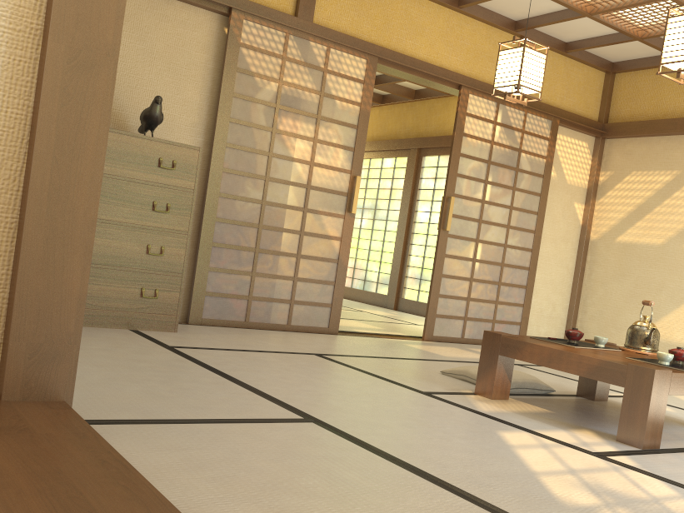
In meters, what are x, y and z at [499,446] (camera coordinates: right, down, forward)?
(0.60, 0.73, 2.85)

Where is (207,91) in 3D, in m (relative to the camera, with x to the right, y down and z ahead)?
(-0.96, -1.18, 5.29)

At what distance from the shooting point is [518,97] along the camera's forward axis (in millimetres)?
7004

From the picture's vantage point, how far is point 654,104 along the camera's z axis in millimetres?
7386

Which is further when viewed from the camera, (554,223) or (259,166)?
(554,223)

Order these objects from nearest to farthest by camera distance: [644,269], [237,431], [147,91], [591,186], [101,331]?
[237,431]
[101,331]
[147,91]
[644,269]
[591,186]

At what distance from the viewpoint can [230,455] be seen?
7.21 feet

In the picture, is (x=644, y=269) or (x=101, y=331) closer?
(x=101, y=331)

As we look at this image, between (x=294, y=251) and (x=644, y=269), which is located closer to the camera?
(x=294, y=251)

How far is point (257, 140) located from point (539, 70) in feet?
6.60

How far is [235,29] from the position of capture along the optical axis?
207 inches

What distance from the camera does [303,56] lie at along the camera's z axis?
5605 millimetres

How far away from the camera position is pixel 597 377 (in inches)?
135

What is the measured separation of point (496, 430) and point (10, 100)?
2.27m

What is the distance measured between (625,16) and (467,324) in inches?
116

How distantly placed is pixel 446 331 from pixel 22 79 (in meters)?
5.20

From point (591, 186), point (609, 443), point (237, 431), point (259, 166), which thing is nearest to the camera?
point (237, 431)

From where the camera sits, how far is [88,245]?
6.64 ft

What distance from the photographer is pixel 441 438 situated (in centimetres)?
284

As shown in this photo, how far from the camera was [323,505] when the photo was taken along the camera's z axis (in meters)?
1.88

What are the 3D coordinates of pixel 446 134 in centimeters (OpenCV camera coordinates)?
(136, -159, 975)

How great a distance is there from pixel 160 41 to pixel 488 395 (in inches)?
126

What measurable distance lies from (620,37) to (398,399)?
479cm
